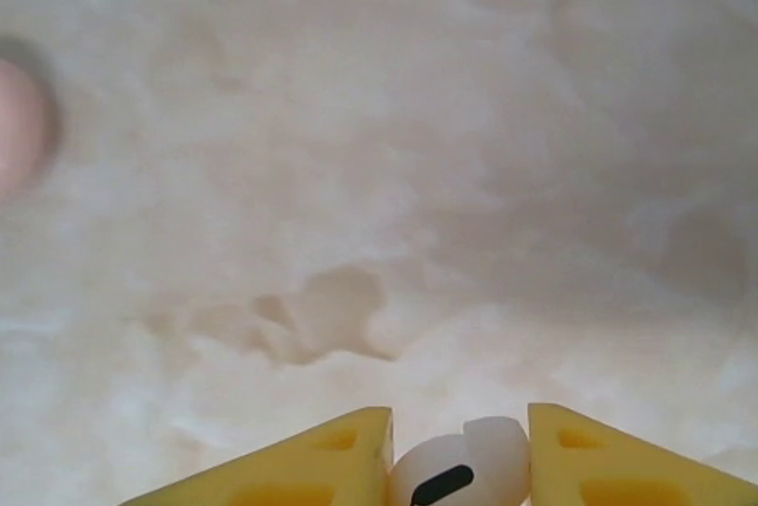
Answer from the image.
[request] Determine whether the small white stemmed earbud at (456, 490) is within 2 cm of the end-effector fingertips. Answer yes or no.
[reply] Yes
